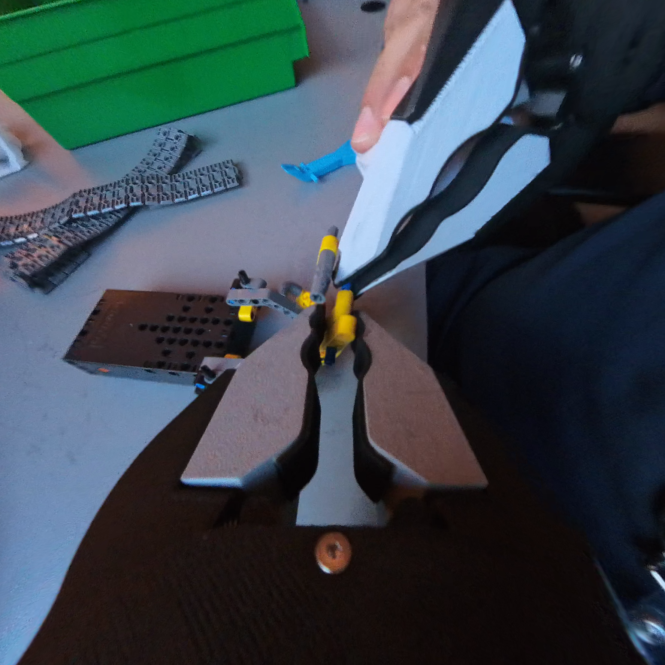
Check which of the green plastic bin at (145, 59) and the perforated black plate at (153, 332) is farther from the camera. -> green plastic bin
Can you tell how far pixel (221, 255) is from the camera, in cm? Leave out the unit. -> 25.5
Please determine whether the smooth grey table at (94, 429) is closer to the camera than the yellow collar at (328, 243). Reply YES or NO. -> NO
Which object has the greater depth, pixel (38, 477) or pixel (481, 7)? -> pixel (38, 477)
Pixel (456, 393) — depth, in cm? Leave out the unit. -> 8.7
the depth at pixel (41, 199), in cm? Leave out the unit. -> 31.1
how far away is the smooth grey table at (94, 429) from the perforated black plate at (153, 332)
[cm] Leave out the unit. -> 7.6
